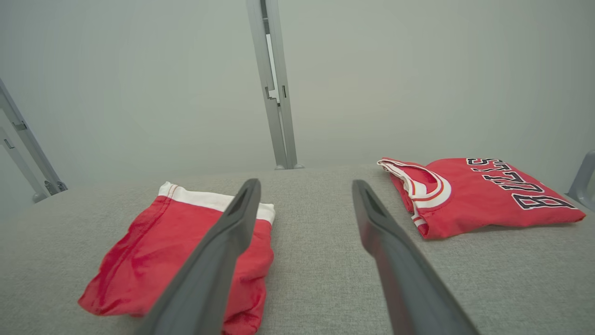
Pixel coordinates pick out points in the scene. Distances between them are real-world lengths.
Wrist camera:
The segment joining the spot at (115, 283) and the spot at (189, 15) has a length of 27 inches.
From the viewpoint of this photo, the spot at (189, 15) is 24 inches away.
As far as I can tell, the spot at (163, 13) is 24 inches from the camera.
